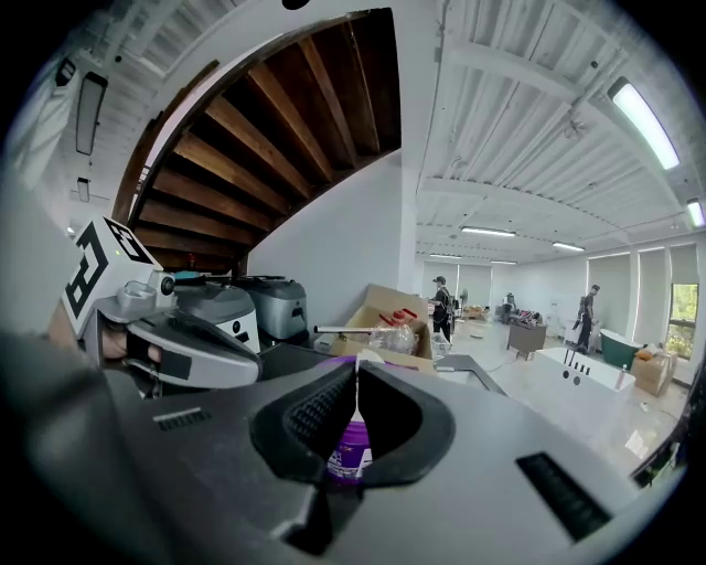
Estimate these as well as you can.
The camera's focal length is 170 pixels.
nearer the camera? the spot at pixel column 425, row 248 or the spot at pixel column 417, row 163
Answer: the spot at pixel column 417, row 163
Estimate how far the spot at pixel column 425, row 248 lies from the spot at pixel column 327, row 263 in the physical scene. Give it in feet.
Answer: approx. 12.2 feet
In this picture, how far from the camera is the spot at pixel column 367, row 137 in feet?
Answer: approx. 3.9 feet
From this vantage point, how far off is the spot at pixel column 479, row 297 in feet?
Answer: approx. 14.7 feet
